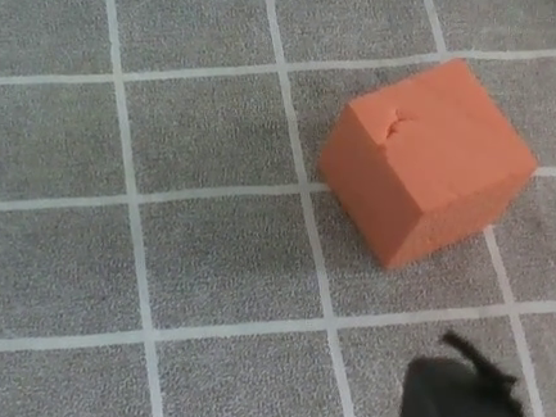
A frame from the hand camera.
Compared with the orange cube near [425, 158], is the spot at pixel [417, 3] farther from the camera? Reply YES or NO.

YES

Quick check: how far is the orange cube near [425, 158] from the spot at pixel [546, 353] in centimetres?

Somewhere around 6 cm.

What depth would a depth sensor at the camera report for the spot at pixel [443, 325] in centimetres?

32 cm, roughly.

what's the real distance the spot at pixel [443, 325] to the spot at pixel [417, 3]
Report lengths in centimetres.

Roughly 10 cm in a straight line.

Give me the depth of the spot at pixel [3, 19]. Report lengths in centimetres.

Approximately 33 cm.

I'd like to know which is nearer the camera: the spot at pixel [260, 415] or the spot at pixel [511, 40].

The spot at pixel [260, 415].

